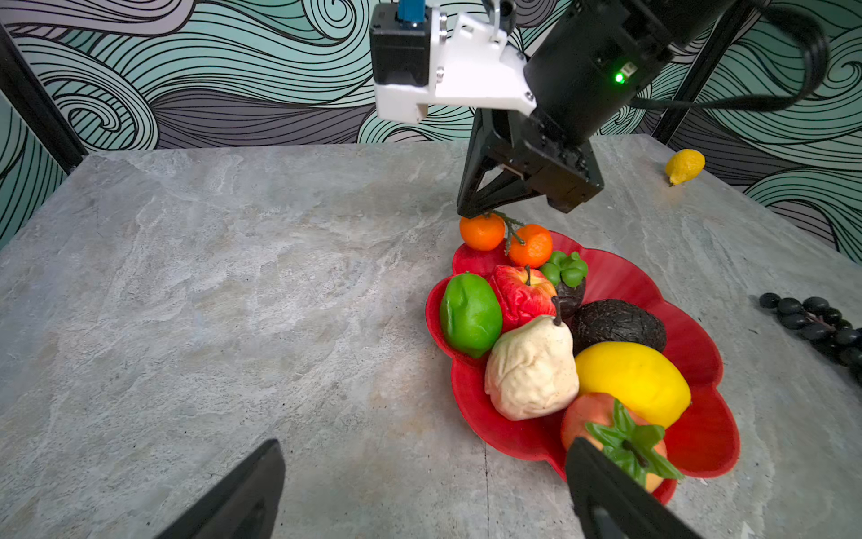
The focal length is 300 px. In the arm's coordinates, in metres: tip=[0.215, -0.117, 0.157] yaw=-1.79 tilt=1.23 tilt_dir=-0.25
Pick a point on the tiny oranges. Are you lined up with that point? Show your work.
Tiny oranges: at (481, 230)
Where the gripper would land if it went straight down: (402, 526)
Offset right in the picture ≈ 0.064 m
Offset up in the picture ≈ 0.200 m
Picture right, in the arm's axes = (cos(yaw), sin(yaw)) = (cos(-1.79), sin(-1.79)) = (-0.217, -0.976)
Picture up, in the arm's axes = (-sin(yaw), cos(yaw)) = (0.976, -0.217)
Move = offset right · picture right + offset up · picture up = 0.064 · (-0.217, -0.976) + 0.200 · (0.976, -0.217) = (0.181, -0.106) m
Target = tip + move = (0.215, -0.117) + (0.181, -0.106) = (0.396, -0.223) m
Length of the move = √(0.181² + (-0.106)²) = 0.210 m
Lined up (within 0.02 m)? 0.210 ≥ 0.02, so no
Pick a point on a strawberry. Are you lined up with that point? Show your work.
Strawberry: at (602, 420)
Where the gripper would land if it went straight down: (402, 526)
Offset right in the picture ≈ 0.121 m
Offset up in the picture ≈ 0.041 m
Picture right, in the arm's axes = (cos(yaw), sin(yaw)) = (cos(-1.79), sin(-1.79)) = (-0.217, -0.976)
Picture up, in the arm's axes = (-sin(yaw), cos(yaw)) = (0.976, -0.217)
Move = offset right · picture right + offset up · picture up = 0.121 · (-0.217, -0.976) + 0.041 · (0.976, -0.217) = (0.014, -0.127) m
Target = tip + move = (0.215, -0.117) + (0.014, -0.127) = (0.229, -0.244) m
Length of the move = √(0.014² + (-0.127)²) = 0.128 m
Lined up (within 0.02 m)? 0.128 ≥ 0.02, so no
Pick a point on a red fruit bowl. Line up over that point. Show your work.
Red fruit bowl: at (699, 420)
Where the gripper would land if it went straight down: (402, 526)
Offset right in the picture ≈ 0.226 m
Offset up in the picture ≈ 0.057 m
Picture right, in the arm's axes = (cos(yaw), sin(yaw)) = (cos(-1.79), sin(-1.79)) = (-0.217, -0.976)
Picture up, in the arm's axes = (-sin(yaw), cos(yaw)) = (0.976, -0.217)
Move = offset right · picture right + offset up · picture up = 0.226 · (-0.217, -0.976) + 0.057 · (0.976, -0.217) = (0.007, -0.233) m
Target = tip + move = (0.215, -0.117) + (0.007, -0.233) = (0.222, -0.350) m
Length of the move = √(0.007² + (-0.233)²) = 0.233 m
Lined up before moving (within 0.02 m)? 0.233 ≥ 0.02, so no
